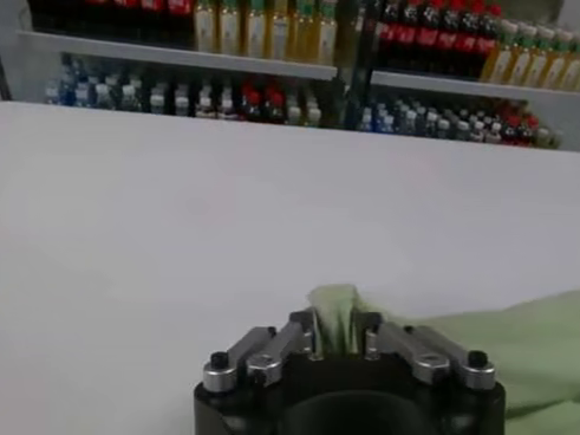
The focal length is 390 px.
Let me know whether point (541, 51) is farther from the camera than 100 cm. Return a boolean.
True
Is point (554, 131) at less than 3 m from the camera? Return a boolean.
True
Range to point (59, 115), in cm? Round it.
51 cm.
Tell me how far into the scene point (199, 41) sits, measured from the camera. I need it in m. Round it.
1.16 m.
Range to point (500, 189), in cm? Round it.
51 cm.
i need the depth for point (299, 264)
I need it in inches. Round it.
13 in.
